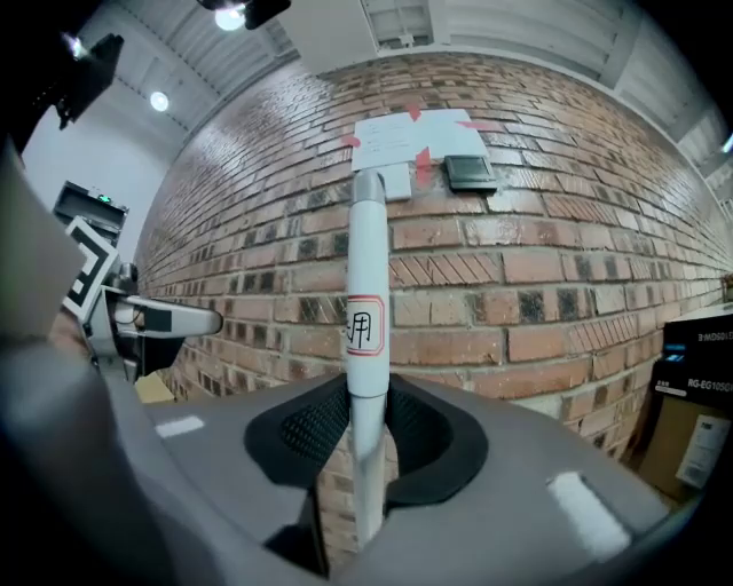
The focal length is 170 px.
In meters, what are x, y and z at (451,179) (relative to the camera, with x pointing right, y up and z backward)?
(0.147, 0.197, -0.258)

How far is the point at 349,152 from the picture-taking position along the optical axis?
34.9 centimetres

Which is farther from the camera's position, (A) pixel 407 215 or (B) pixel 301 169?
(B) pixel 301 169

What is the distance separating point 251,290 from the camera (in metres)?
0.360

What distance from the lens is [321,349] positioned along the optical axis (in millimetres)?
287

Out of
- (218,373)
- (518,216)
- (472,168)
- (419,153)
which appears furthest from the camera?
(218,373)

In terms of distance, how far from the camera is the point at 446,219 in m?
0.263

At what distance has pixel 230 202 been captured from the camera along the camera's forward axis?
47.4 cm

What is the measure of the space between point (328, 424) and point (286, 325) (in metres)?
0.273

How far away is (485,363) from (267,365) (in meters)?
0.397

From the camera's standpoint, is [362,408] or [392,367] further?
[392,367]

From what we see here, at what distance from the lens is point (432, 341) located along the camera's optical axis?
24.1 centimetres

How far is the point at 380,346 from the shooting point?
0.095 metres

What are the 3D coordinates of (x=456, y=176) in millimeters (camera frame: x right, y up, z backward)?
(156, 203, -256)

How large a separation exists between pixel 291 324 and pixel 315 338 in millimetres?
60

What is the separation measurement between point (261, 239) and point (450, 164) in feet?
1.460

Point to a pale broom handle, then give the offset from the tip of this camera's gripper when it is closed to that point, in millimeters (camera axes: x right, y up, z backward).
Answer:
[367, 298], offset (6, 49, 11)

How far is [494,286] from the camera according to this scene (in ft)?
0.743
